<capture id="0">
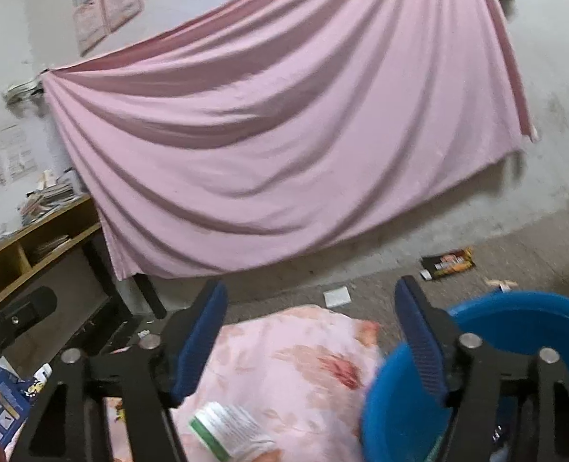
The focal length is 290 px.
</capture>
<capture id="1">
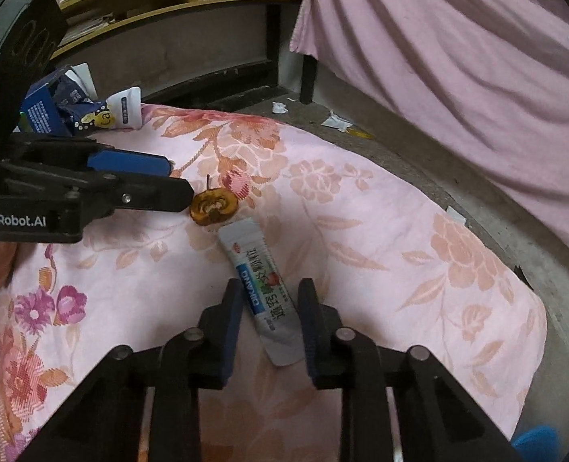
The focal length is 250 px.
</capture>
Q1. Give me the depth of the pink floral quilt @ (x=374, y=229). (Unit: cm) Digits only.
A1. 12.8

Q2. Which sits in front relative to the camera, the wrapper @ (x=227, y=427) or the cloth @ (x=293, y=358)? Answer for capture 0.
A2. wrapper

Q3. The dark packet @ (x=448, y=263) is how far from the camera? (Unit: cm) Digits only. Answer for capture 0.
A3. 100.5

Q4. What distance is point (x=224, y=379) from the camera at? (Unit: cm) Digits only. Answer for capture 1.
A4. 6.1

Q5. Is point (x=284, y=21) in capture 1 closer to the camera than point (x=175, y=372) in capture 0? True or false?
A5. false

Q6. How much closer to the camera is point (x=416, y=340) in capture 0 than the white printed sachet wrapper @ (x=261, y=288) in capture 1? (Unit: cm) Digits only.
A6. 2.4

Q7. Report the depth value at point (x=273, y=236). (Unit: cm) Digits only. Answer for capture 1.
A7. 12.9

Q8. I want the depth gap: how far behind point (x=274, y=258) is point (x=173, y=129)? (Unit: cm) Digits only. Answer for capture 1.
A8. 5.3

